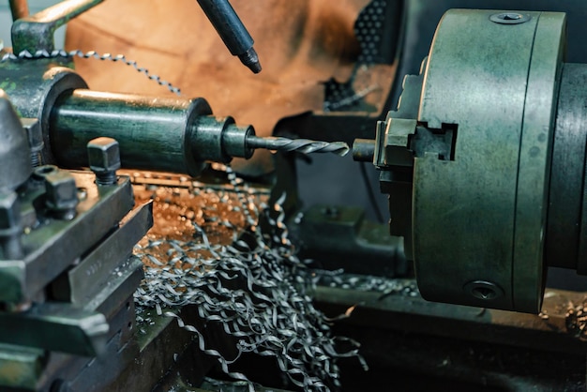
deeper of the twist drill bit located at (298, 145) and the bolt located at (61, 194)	twist drill bit
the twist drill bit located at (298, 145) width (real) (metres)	0.010
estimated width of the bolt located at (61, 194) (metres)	0.019
